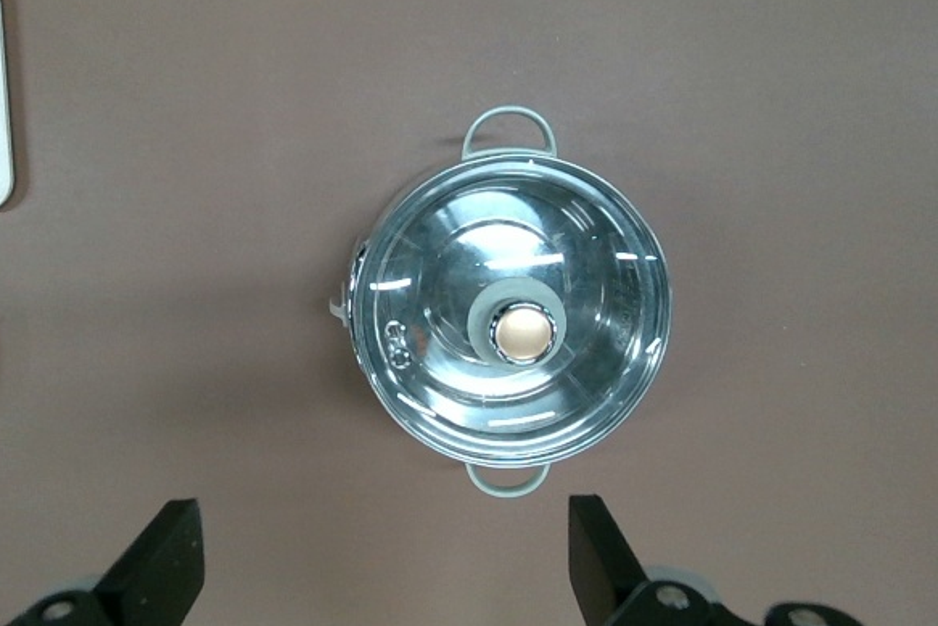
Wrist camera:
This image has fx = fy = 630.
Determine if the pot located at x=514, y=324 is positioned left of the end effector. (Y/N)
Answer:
N
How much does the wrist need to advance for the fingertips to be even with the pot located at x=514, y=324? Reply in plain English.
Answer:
Looks like 0.263 m.
